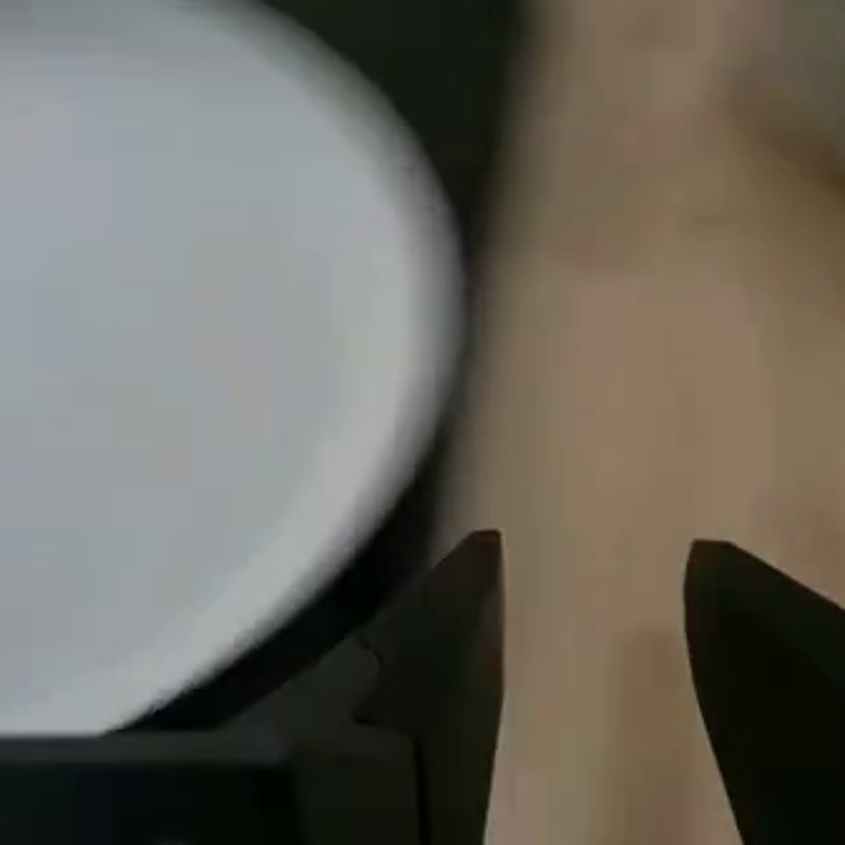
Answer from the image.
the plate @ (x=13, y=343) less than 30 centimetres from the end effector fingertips Yep.
